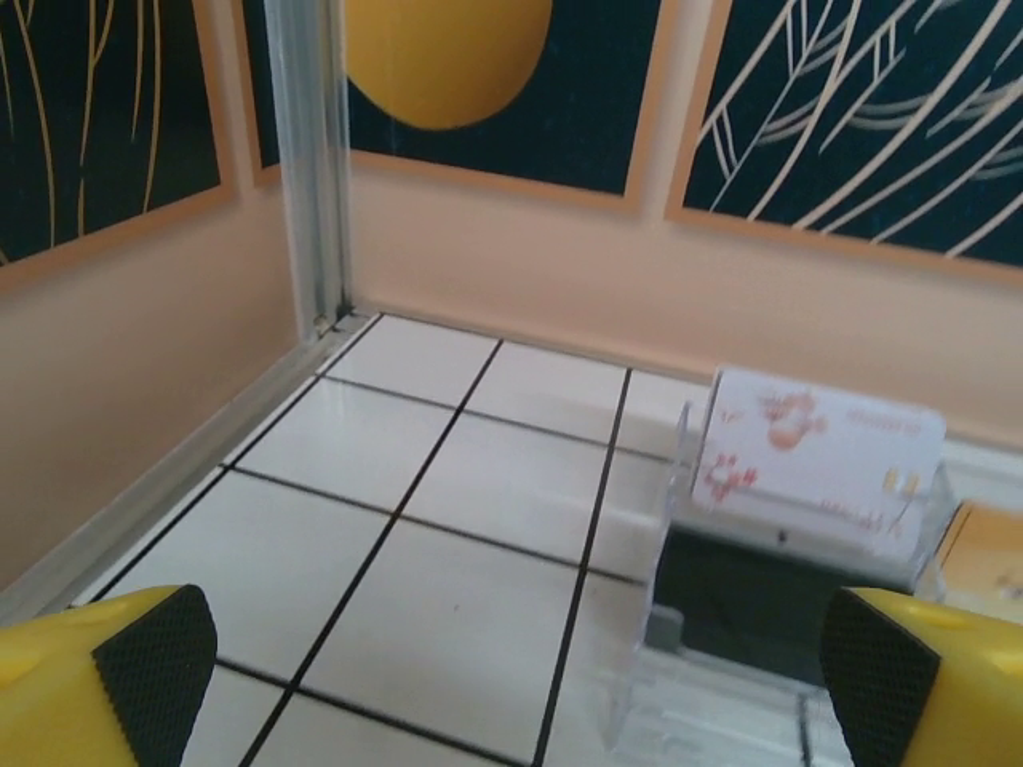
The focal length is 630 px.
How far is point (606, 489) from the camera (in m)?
0.36
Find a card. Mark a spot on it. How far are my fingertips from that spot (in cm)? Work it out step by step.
Where the fingertips would meet: at (518, 617), depth ≈ 9.4 cm
Card: at (843, 454), depth ≈ 24.6 cm
Forward = object depth − fingertip depth = 24.6 − 9.4 = 15.2 cm
Right of the fingertips ≈ 13.0 cm
Down from the fingertips ≈ -0.8 cm
Distance = √(forward² + right² + down²) = √(15.2² + 13.0² + (-0.8)²) = 20.0 cm
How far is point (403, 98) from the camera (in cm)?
46.0
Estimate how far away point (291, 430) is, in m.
0.38
